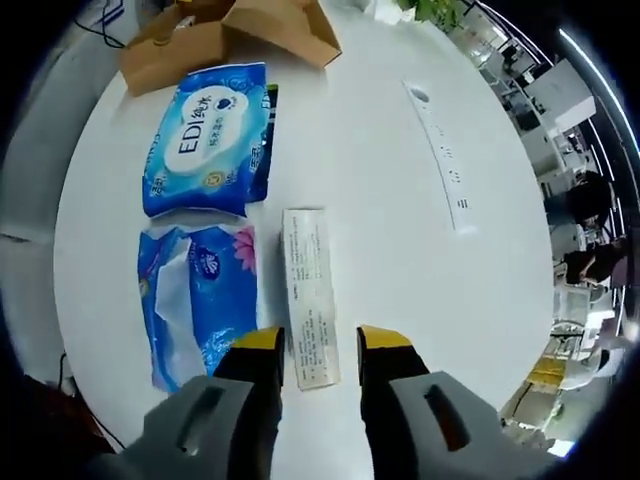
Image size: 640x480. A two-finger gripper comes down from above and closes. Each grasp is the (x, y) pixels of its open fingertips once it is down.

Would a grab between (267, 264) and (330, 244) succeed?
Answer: Yes

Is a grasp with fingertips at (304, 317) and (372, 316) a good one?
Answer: No

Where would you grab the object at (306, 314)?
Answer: [[268, 303], [337, 295]]

